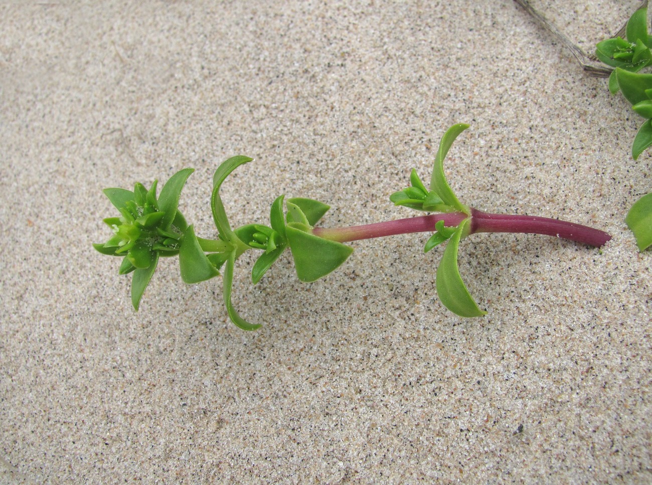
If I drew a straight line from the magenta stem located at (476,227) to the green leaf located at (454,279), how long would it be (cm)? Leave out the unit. 1.2
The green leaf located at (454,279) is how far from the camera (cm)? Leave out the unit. 9.3
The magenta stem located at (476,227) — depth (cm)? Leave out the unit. 10.1
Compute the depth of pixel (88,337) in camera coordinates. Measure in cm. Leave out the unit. 11.7
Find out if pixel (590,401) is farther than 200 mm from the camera No.
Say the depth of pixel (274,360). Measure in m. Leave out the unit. 0.109
